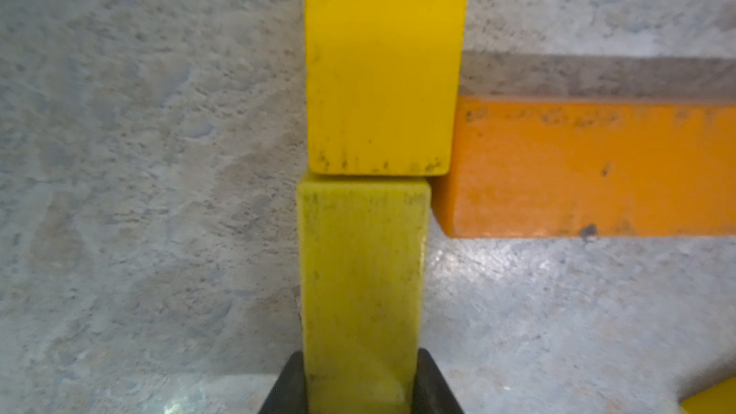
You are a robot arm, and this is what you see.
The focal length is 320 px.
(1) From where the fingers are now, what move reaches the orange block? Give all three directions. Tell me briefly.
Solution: Estimate: 4.1 centimeters right, 6.0 centimeters up and 0.2 centimeters back.
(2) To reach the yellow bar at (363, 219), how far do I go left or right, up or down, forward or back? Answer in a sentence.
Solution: Travel 0.0 centimeters right, 5.2 centimeters up and 0.8 centimeters back.
